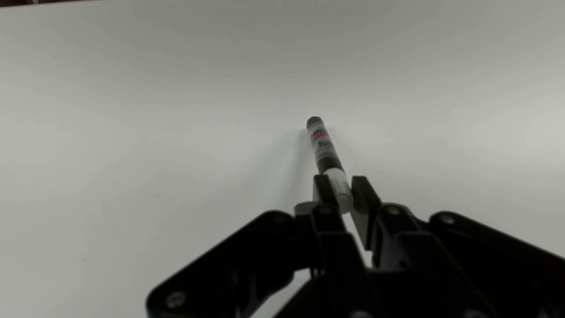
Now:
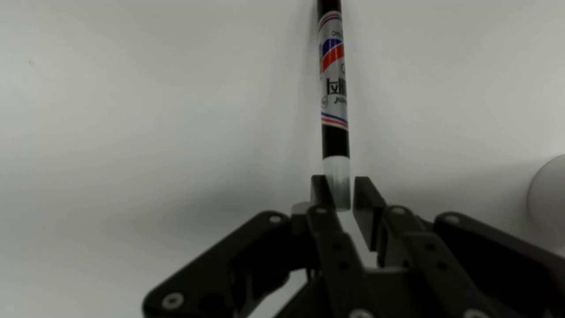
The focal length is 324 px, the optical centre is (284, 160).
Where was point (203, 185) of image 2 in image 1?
out of view
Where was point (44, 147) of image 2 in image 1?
out of view
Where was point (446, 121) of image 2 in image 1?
hidden
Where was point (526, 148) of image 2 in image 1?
hidden
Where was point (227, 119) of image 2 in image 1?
hidden
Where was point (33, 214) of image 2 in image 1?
out of view
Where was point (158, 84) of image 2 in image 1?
hidden
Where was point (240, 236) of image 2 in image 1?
on the gripper
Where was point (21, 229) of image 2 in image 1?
out of view
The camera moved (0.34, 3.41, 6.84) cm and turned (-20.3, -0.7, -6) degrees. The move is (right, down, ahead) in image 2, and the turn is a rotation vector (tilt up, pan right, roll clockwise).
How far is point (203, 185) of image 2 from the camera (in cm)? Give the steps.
Match in image 1: out of view, so can't triangulate
Depth ≈ 23.2 cm
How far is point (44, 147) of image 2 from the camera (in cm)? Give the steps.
Match in image 1: out of view, so can't triangulate
Depth ≈ 22.6 cm
